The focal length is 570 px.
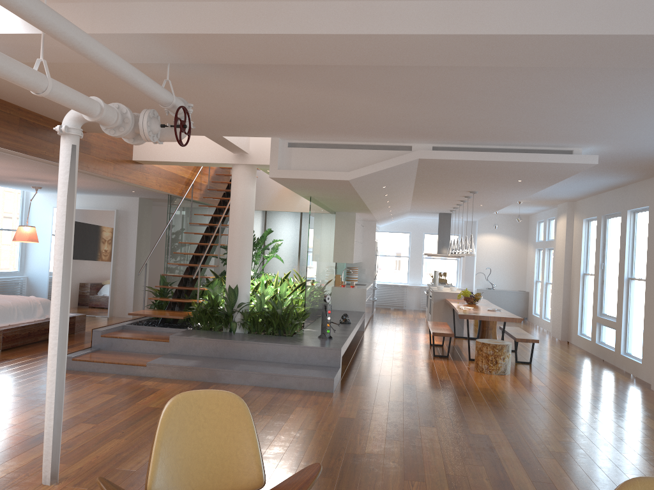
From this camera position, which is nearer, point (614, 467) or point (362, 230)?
point (614, 467)

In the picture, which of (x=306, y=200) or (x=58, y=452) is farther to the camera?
(x=306, y=200)

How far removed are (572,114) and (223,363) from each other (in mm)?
4394

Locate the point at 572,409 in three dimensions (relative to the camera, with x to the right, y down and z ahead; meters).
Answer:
(2.52, 1.69, 5.80)

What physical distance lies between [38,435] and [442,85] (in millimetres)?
3932

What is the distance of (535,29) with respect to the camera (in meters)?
2.82

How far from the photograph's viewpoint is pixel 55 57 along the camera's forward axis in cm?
358

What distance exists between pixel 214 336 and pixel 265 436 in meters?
2.67

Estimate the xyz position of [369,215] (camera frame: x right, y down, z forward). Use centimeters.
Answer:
(86, -60, 1145)

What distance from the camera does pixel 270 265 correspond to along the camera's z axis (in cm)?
1181

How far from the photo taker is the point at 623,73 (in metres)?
3.56

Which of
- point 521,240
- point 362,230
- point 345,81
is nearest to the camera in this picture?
point 345,81

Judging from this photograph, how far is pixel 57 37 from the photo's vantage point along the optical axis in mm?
2518

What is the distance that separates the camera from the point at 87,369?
6348 millimetres

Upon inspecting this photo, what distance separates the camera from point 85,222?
11.0 metres

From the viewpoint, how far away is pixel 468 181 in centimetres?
757

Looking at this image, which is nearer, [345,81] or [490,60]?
[490,60]

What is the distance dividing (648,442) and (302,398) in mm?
3120

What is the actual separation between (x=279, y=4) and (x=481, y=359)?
226 inches

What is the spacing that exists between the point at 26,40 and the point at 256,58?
1.33 m

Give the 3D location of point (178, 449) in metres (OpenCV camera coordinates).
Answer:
(-0.72, 0.99, 2.73)

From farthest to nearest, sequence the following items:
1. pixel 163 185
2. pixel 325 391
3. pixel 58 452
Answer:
1. pixel 163 185
2. pixel 325 391
3. pixel 58 452

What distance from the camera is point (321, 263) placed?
948 cm
